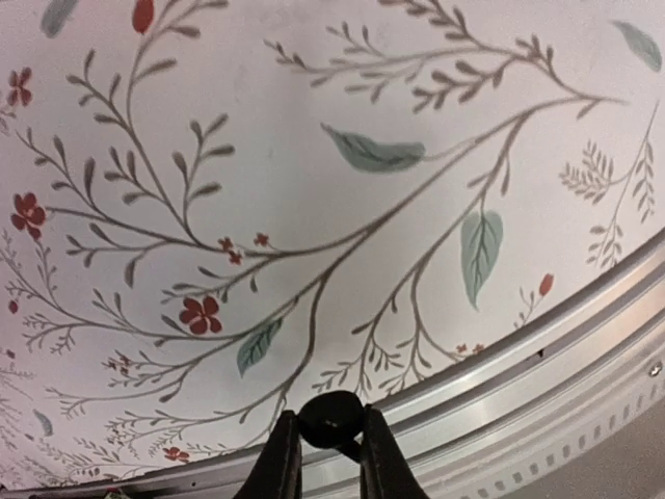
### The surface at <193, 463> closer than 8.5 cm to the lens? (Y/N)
N

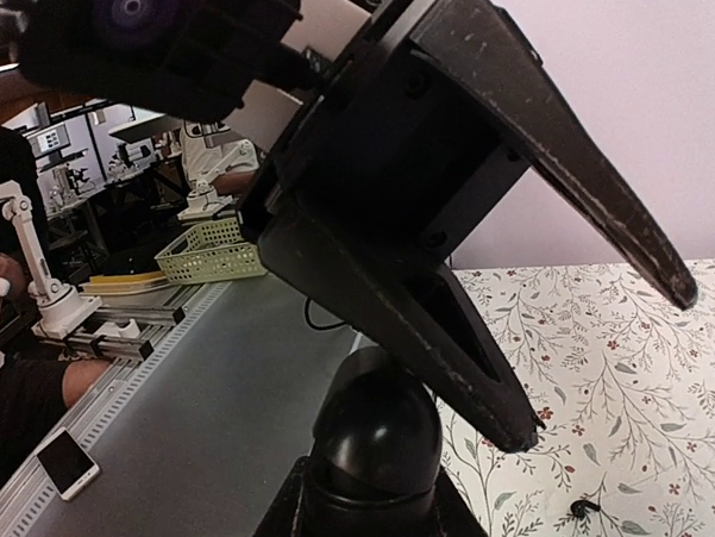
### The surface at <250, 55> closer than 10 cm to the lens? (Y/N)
Y

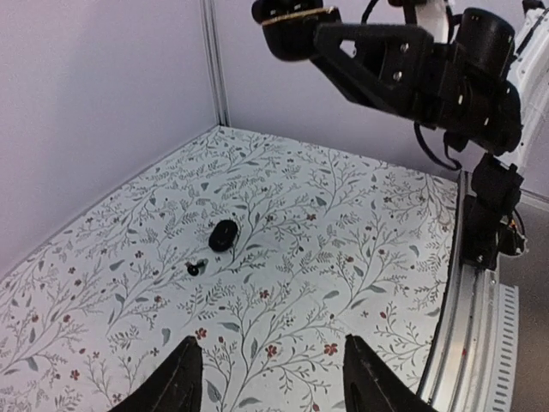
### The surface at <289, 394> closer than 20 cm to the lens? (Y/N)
N

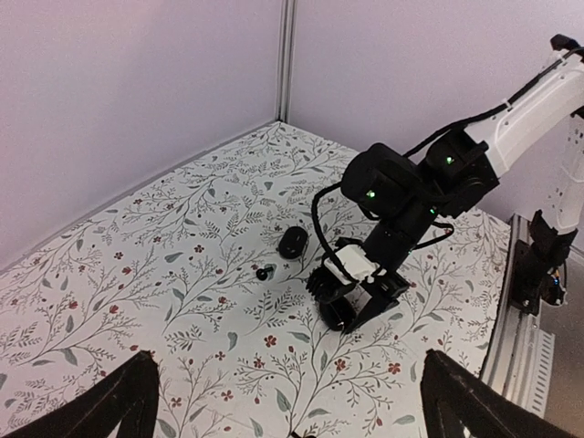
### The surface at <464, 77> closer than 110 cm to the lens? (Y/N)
Y

